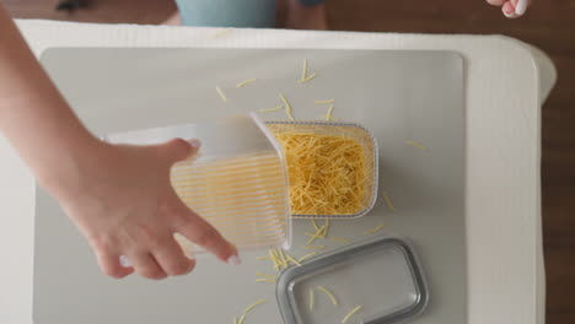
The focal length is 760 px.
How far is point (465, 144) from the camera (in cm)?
79.5
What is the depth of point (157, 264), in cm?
59.2
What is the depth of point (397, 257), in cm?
78.6
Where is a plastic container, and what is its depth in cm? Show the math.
Location: (230, 178)
Edge pixels: (168, 127), (289, 232)
Size in the image = sqrt((289 - 168)**2 + (232 - 127)**2) = 160 px
Real size ~ 14.5 cm
Distance from the camera = focal length * real size / size in the image = 760 * 14.5 / 160 = 68.9 cm
